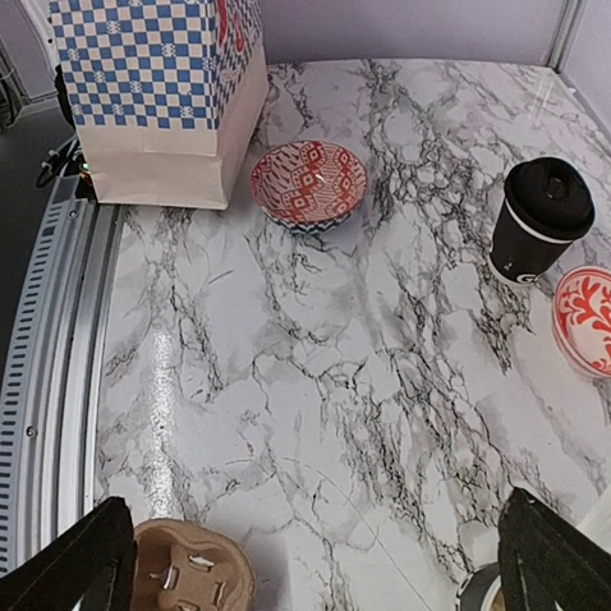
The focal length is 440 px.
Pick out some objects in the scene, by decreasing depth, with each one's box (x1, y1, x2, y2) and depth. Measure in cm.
- red patterned bowl: [251, 141, 368, 234]; 48.2 cm
- black paper cup: [490, 157, 594, 285]; 32.6 cm

